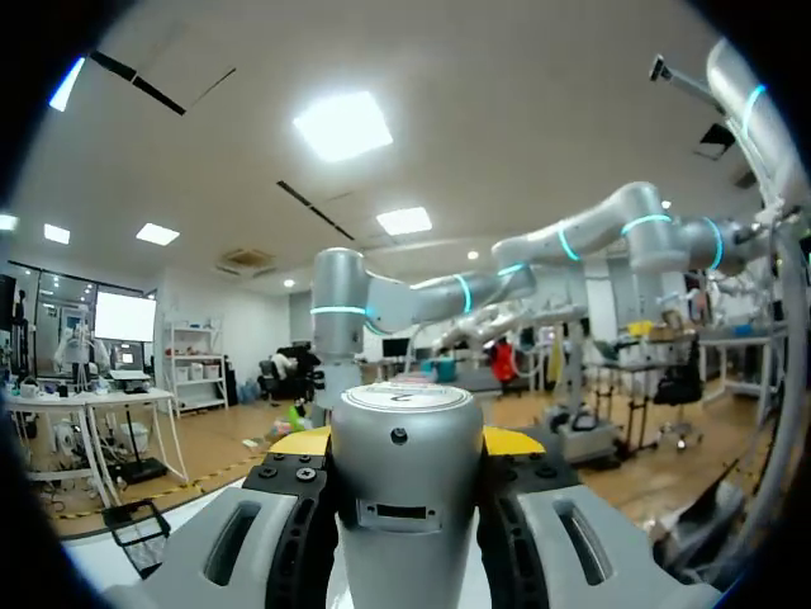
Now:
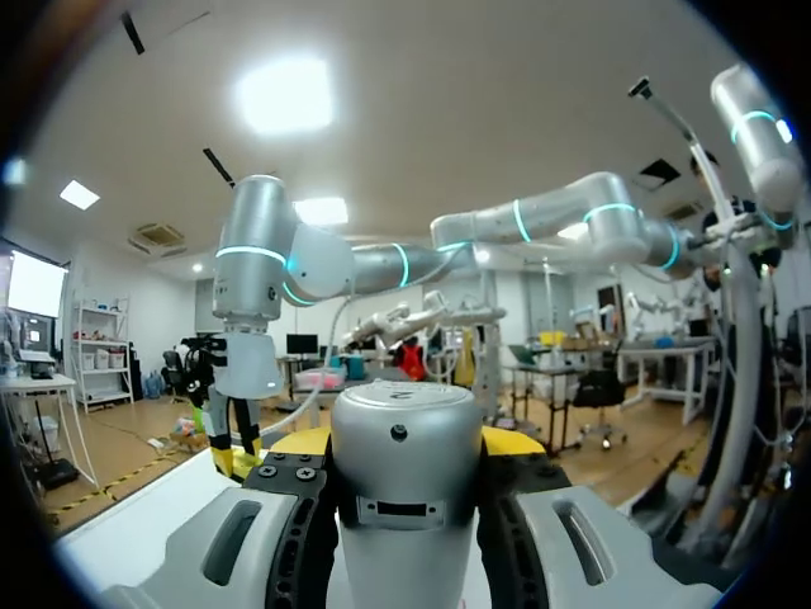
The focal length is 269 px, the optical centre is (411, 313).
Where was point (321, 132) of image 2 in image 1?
[385, 152]
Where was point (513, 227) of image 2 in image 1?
[560, 249]
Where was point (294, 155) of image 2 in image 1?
[366, 175]
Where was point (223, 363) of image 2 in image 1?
[322, 387]
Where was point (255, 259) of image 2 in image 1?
[340, 316]
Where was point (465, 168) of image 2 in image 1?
[533, 164]
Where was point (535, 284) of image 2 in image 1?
[621, 273]
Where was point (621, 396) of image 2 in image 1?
[699, 392]
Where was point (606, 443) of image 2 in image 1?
[681, 443]
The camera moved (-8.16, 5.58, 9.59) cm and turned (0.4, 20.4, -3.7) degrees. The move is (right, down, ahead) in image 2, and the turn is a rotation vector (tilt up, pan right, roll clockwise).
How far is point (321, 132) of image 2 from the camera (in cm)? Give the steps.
In image 1: (385, 152)
Lens distortion: too large to triangulate
Estimated depth: about 173.6 cm
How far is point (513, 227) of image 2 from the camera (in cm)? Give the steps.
In image 1: (560, 249)
Lens distortion: too large to triangulate
Estimated depth: about 53.6 cm
